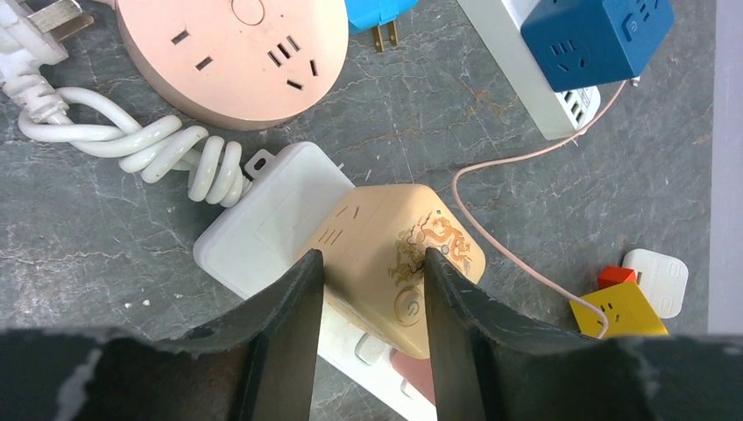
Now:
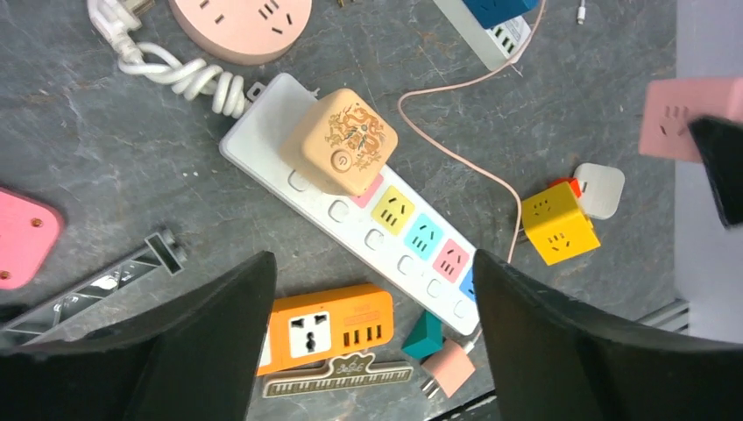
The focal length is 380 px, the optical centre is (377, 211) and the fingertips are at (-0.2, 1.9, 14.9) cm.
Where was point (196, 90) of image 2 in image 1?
[164, 167]
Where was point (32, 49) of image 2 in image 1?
out of view
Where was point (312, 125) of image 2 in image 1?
[369, 248]
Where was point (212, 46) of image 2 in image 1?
[187, 102]
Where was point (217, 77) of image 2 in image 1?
[201, 145]
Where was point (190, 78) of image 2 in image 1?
[153, 148]
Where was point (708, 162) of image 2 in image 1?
out of view
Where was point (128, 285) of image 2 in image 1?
out of view
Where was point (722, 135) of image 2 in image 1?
out of view
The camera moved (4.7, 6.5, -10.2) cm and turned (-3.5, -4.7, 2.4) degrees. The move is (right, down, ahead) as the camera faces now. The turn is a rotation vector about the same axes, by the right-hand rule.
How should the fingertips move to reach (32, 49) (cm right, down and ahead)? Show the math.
In image 1: out of view, so can't triangulate
Estimated depth ≈ 24.1 cm
Right of the camera ≈ -22.1 cm
Down from the camera ≈ -10.4 cm
From the fingertips = (right, down, depth) − fingertips = (-22.1, -10.4, 24.1) − (-0.2, 1.9, 14.9) = (-21.9, -12.3, 9.2) cm
Between the fingers? no
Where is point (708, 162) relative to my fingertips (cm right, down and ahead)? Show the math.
In image 1: out of view, so can't triangulate
Estimated depth ≈ 26.3 cm
Right of the camera ≈ 23.2 cm
Down from the camera ≈ -3.4 cm
From the fingertips = (right, down, depth) − fingertips = (23.2, -3.4, 26.3) − (-0.2, 1.9, 14.9) = (23.4, -5.3, 11.4) cm
Between the fingers? no
